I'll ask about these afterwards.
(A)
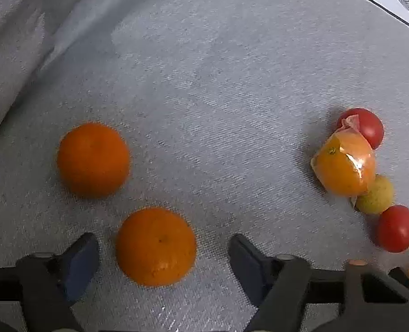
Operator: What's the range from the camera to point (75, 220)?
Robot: 172 mm
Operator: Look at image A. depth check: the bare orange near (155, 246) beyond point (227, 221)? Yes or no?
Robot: no
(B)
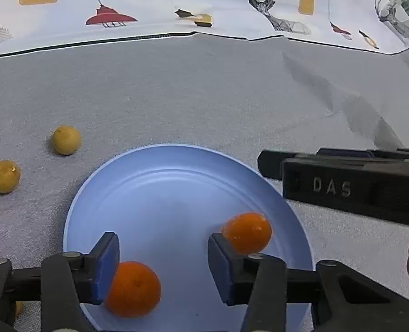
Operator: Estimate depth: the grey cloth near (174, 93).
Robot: 392 mm
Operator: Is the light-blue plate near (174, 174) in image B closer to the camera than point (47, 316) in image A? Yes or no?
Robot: no
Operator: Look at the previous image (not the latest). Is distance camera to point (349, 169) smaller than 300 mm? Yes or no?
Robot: yes
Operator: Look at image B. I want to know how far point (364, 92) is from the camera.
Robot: 598 mm
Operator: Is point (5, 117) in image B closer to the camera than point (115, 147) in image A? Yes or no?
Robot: no
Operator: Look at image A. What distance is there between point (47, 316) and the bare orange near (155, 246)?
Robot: 81 mm
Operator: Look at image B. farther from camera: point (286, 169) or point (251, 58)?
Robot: point (251, 58)
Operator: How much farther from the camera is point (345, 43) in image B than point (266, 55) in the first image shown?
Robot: 524 mm
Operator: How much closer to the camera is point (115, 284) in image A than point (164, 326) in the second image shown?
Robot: 49 mm
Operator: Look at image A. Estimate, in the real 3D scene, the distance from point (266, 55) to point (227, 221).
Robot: 124 mm
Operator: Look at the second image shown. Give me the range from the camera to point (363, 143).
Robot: 471 mm
